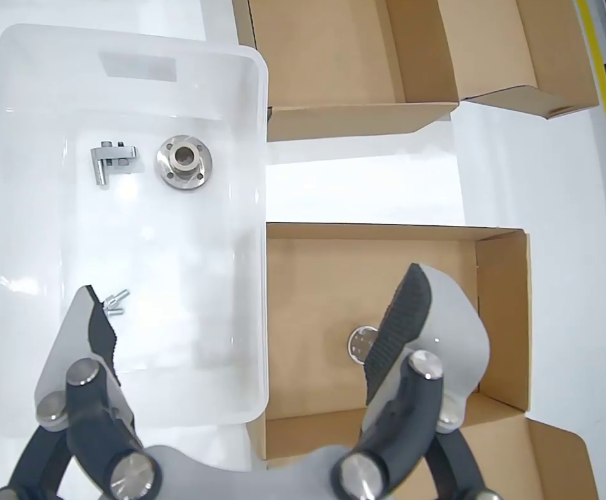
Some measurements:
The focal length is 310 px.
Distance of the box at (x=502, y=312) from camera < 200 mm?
No
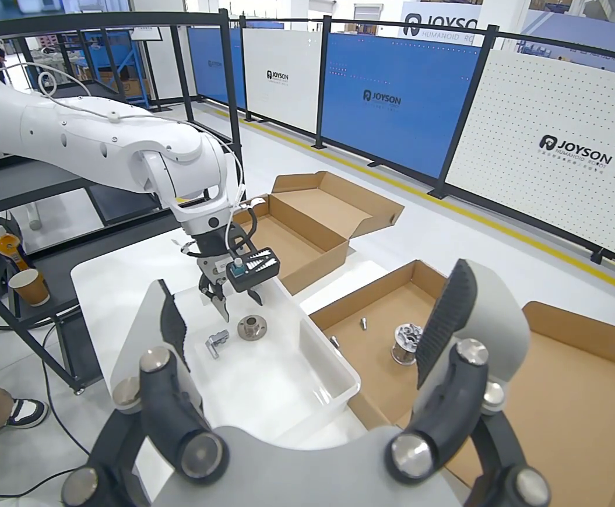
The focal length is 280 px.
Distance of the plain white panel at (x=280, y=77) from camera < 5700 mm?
Yes
